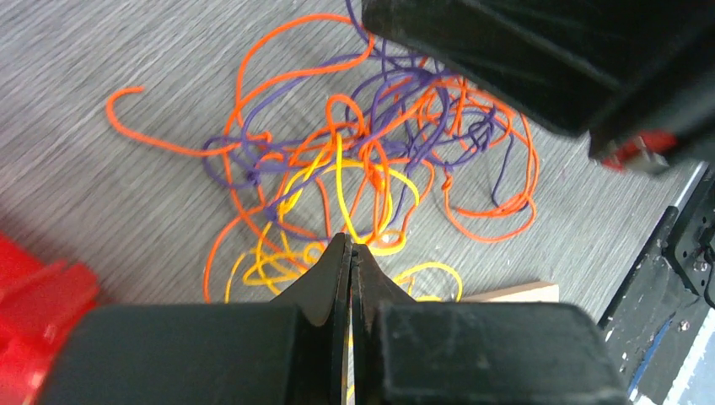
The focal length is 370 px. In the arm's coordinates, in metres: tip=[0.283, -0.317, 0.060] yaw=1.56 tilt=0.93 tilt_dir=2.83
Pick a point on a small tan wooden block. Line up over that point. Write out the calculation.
Small tan wooden block: pixel (540, 291)
Spot straight below the gripper: (317, 238)
Gap right in the picture ≈ 0.150 m
Gap up in the picture ≈ -0.040 m
Picture right, in the arm's axes = (cos(yaw), sin(yaw)) = (cos(1.56), sin(1.56)) = (0.011, 1.000)
Picture up, in the arm's axes = (-sin(yaw), cos(yaw)) = (-1.000, 0.011)
Move = gap right × picture right + gap up × picture up = 0.150 × (0.011, 1.000) + (-0.040) × (-1.000, 0.011) = (0.042, 0.150) m
Target = tip + move = (0.283, -0.317) + (0.042, 0.150) = (0.325, -0.167) m
Distance to move = √(0.042² + 0.150²) = 0.156 m
Already lined up (within 0.02 m)? 0.156 ≥ 0.02, so no
